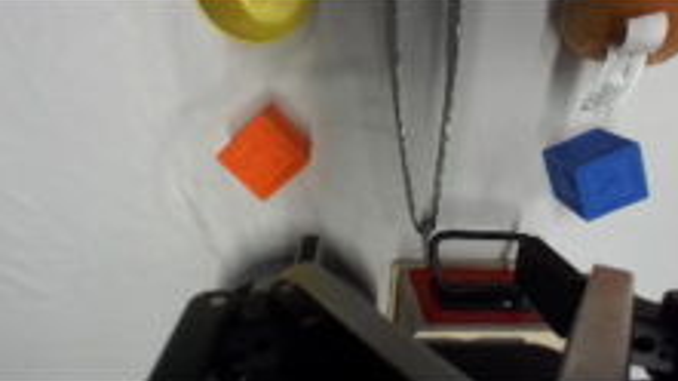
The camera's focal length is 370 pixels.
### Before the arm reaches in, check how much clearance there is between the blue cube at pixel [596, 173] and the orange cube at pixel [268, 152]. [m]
0.226 m

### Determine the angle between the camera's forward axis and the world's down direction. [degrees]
21°

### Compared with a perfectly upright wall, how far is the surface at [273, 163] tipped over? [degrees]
87°

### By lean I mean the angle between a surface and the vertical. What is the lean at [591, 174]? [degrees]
88°

